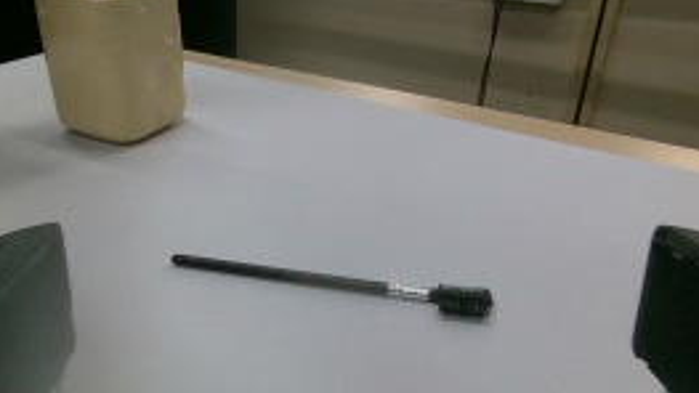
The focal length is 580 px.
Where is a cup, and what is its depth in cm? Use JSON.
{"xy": [110, 54], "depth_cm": 40.2}
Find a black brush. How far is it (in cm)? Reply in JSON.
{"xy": [336, 280], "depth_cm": 29.0}
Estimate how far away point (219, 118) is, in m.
0.49
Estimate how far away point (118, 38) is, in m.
0.40
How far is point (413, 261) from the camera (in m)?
0.31
